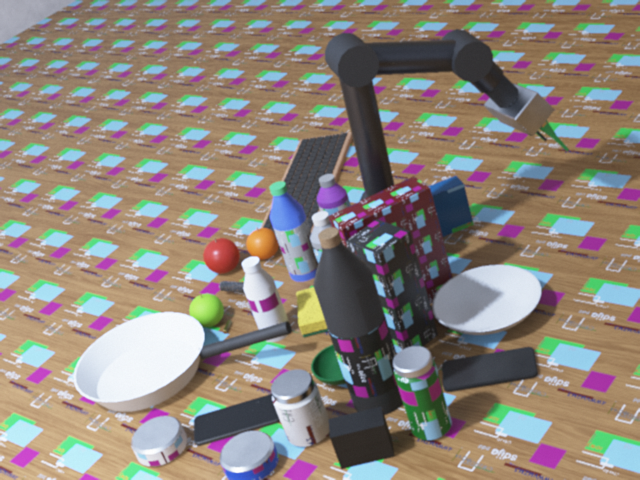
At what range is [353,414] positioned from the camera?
1539 millimetres

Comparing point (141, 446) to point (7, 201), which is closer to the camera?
point (141, 446)

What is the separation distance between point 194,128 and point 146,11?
3.822ft

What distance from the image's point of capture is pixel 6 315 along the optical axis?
219.4 cm

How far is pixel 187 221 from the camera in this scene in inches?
91.54

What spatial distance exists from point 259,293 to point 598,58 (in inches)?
43.81

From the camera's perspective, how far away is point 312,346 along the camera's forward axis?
1.814 m

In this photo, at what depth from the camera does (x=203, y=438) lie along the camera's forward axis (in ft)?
5.492

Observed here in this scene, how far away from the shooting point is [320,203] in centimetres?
204.5

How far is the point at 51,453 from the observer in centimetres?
176.2

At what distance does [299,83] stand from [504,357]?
53.49 inches

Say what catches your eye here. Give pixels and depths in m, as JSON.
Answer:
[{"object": "bottle", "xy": [263, 296], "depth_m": 1.806}, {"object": "pan", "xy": [153, 359], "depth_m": 1.905}]

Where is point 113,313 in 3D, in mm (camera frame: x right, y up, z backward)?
(-407, -145, -2084)

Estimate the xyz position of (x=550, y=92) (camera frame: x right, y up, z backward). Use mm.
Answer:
(517, 331, -2369)

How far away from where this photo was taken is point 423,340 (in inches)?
67.93

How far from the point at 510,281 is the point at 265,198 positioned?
709mm

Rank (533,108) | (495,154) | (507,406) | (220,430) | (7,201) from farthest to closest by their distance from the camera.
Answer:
(7,201)
(495,154)
(533,108)
(220,430)
(507,406)

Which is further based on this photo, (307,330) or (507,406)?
(307,330)
